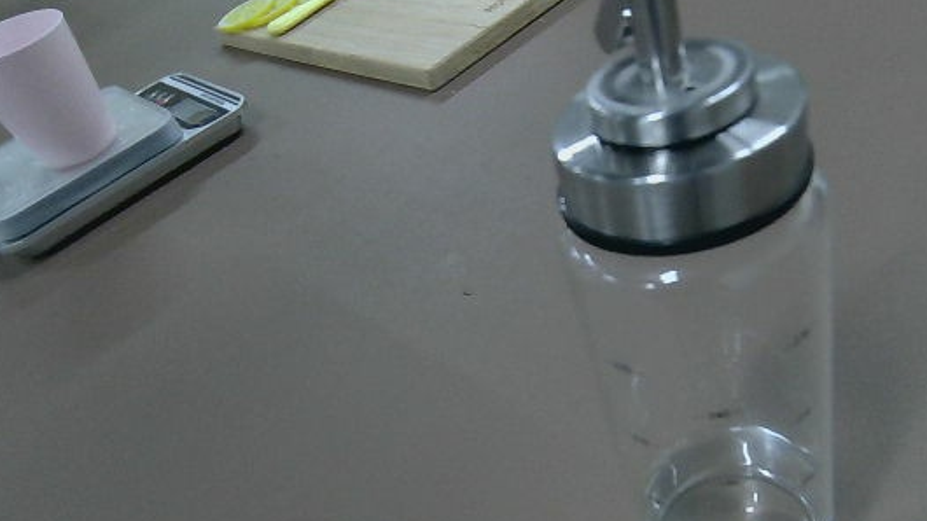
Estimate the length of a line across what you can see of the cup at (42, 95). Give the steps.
Actual size ≈ 10.7 cm
Opposite edges: (7, 20), (75, 165)
Size in the image = √((75 − 7)² + (165 − 20)²) = 160 px
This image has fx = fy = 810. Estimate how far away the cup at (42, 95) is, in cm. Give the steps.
Distance from the camera = focal length × actual size ÷ size in the image = 810 × 10.7 ÷ 160 = 54.2 cm
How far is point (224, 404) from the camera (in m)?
0.399
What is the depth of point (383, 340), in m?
0.401
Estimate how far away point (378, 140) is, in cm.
55.2
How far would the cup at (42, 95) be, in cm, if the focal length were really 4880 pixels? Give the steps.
Distance from the camera = focal length × actual size ÷ size in the image = 4880 × 10.7 ÷ 160 = 326.4 cm
